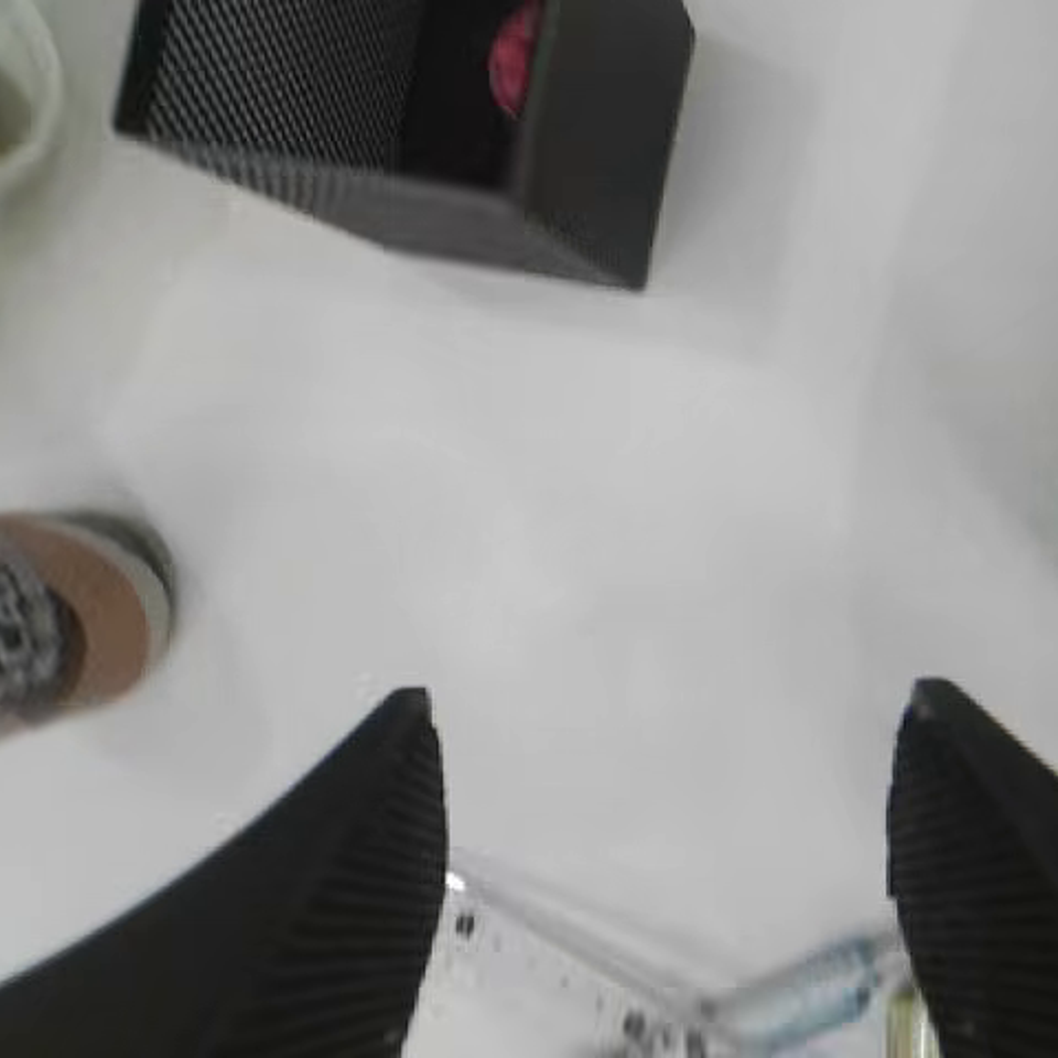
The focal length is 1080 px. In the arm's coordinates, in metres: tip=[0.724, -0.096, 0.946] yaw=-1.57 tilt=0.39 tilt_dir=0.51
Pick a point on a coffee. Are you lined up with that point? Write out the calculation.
Coffee: at (49, 607)
Going straight down, the gripper lands at: (767, 531)
Error right in the image: about -0.161 m
Error up in the image: about -0.015 m
Image right, in the arm's axes = (cos(yaw), sin(yaw)) = (cos(-1.57), sin(-1.57)) = (0.001, -1.000)
Image up, in the arm's axes = (-sin(yaw), cos(yaw)) = (1.000, 0.001)
Move = error right * image right + error up * image up = -0.161 * (0.001, -1.000) + (-0.015) * (1.000, 0.001) = (-0.015, 0.161) m
Target = tip + move = (0.724, -0.096) + (-0.015, 0.161) = (0.709, 0.065) m
Length of the move = sqrt((-0.015)^2 + 0.161^2) = 0.162 m
Lined up (within 0.02 m)? 0.162 >= 0.02, so no
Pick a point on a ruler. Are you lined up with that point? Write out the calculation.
Ruler: at (558, 979)
Going straight down, the gripper lands at: (767, 531)
Error right in the image: about -0.052 m
Error up in the image: about -0.117 m
Image right, in the arm's axes = (cos(yaw), sin(yaw)) = (cos(-1.57), sin(-1.57)) = (0.001, -1.000)
Image up, in the arm's axes = (-sin(yaw), cos(yaw)) = (1.000, 0.001)
Move = error right * image right + error up * image up = -0.052 * (0.001, -1.000) + (-0.117) * (1.000, 0.001) = (-0.117, 0.052) m
Target = tip + move = (0.724, -0.096) + (-0.117, 0.052) = (0.607, -0.044) m
Length of the move = sqrt((-0.117)^2 + 0.052^2) = 0.128 m
Lined up (within 0.02 m)? 0.128 >= 0.02, so no
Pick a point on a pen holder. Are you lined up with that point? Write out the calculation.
Pen holder: at (404, 113)
Going straight down, the gripper lands at: (767, 531)
Error right in the image: about -0.095 m
Error up in the image: about 0.106 m
Image right, in the arm's axes = (cos(yaw), sin(yaw)) = (cos(-1.57), sin(-1.57)) = (0.001, -1.000)
Image up, in the arm's axes = (-sin(yaw), cos(yaw)) = (1.000, 0.001)
Move = error right * image right + error up * image up = -0.095 * (0.001, -1.000) + 0.106 * (1.000, 0.001) = (0.106, 0.095) m
Target = tip + move = (0.724, -0.096) + (0.106, 0.095) = (0.830, -0.001) m
Length of the move = sqrt(0.106^2 + 0.095^2) = 0.142 m
Lined up (within 0.02 m)? 0.142 >= 0.02, so no
